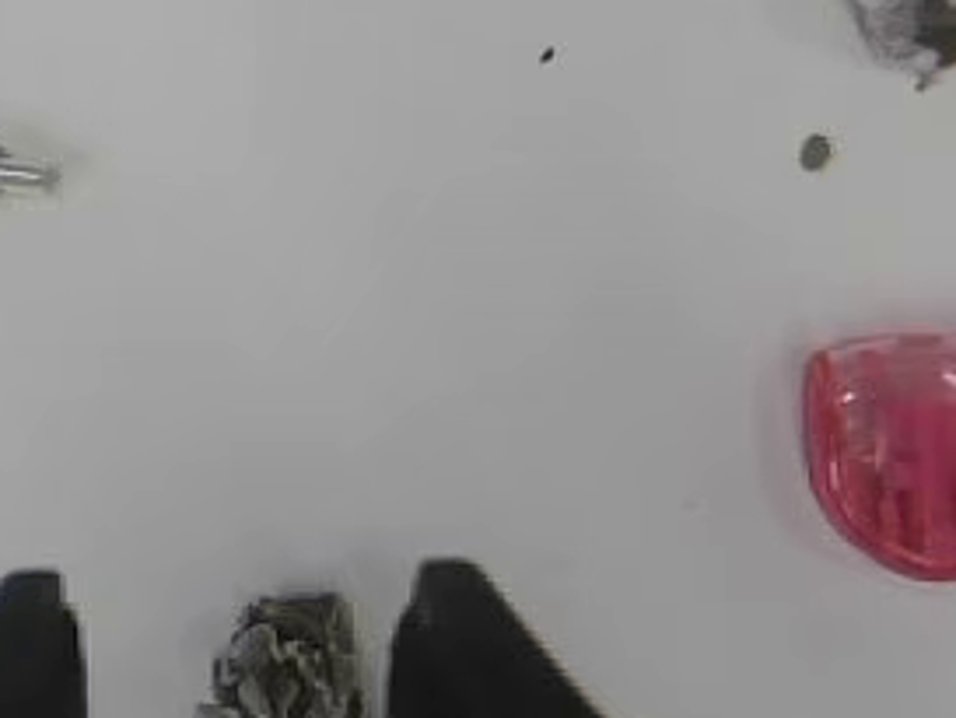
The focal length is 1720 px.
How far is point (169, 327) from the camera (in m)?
0.323
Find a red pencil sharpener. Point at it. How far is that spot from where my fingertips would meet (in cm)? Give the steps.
Where the fingertips would meet: pixel (222, 615), depth ≈ 12.1 cm
Red pencil sharpener: pixel (926, 425), depth ≈ 28.7 cm
Forward = object depth - fingertip depth = 28.7 - 12.1 = 16.6 cm
Right of the fingertips ≈ 11.5 cm
Down from the fingertips ≈ 0.3 cm
Straight-line distance = √(forward² + right² + down²) = √(16.6² + 11.5² + 0.3²) = 20.2 cm
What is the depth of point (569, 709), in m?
0.096
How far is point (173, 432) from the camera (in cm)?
32.2
